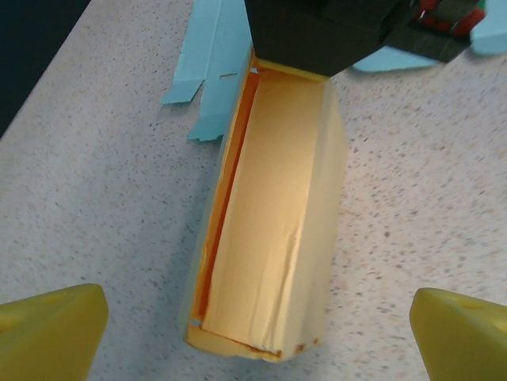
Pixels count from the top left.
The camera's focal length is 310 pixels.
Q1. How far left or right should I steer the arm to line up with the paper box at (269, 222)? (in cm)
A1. right by 0.5 cm

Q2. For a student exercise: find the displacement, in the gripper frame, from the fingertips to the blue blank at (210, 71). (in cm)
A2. left by 5.4 cm, then up by 3.5 cm, then forward by 28.9 cm

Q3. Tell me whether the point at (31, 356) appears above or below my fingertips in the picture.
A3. below

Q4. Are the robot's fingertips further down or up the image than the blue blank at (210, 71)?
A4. down

